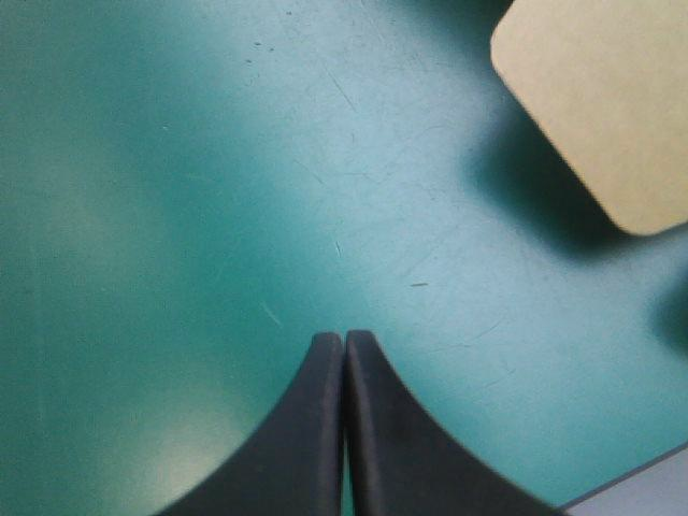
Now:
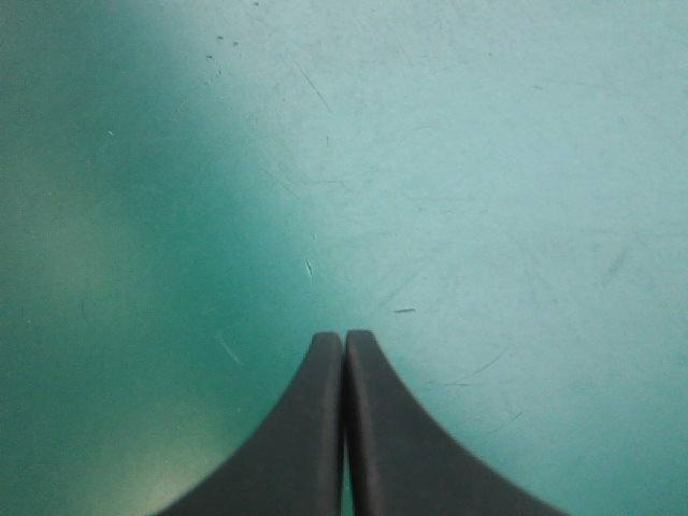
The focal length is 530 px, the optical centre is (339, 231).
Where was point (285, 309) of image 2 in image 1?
[317, 282]
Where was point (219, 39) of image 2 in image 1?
[257, 45]
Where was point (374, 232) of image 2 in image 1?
[393, 218]
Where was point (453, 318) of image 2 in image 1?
[459, 291]
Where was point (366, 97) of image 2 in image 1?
[386, 99]
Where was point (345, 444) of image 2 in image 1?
on the gripper
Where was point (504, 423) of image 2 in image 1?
[500, 377]
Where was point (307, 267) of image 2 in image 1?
[336, 246]
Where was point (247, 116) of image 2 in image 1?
[283, 115]
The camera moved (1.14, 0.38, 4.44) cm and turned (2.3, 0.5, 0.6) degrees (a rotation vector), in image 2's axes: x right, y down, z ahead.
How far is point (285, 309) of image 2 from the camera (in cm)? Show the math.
Match in image 1: (317, 282)
Lens distortion: small
With the camera's turn undone = (317, 282) rotated by (-2.3, -0.5, -0.6) degrees = (313, 304)
Parallax in x = 313 - 285 = 28 px
Pixels from centre = 313 - 339 = -26 px
Depth = (focal length * move right - pixels from centre * move ahead) / parallax = (530 * 1.14 - (-26) * 4.44) / 28 = (604.2 - (-115.44)) / 28 = 719.64 / 28 = 25.7 cm
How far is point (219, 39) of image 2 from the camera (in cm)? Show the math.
Match in image 1: (257, 45)
Lens distortion: small
With the camera's turn undone = (257, 45) rotated by (-2.3, -0.5, -0.6) degrees = (252, 69)
Parallax in x = 252 - 219 = 33 px
Pixels from centre = 252 - 339 = -87 px
Depth = (focal length * move right - pixels from centre * move ahead) / parallax = (530 * 1.14 - (-87) * 4.44) / 33 = (604.2 - (-386.28)) / 33 = 990.48 / 33 = 30.0 cm
